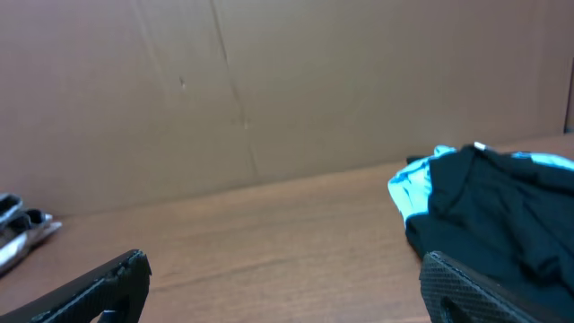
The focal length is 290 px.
Along the viewing direction, how far away is point x=186, y=193? [centimetres] Looks like 68.2 cm.
For the log: distance between point x=148, y=139 and point x=123, y=21? [centimetres] 23.4 cm or so.
How much more depth does point x=123, y=21 have than point x=305, y=293? [centimetres] That's about 20.0 cm.
Camera-to-point x=455, y=251 range? [centimetres] Roughly 33.1 cm from the viewpoint.
Depth comparison between point x=91, y=293 and point x=50, y=277: which is farther? Point x=50, y=277, it's more distant.
does point x=148, y=139 sit further than 30 cm away from the lens
Return a boolean. true
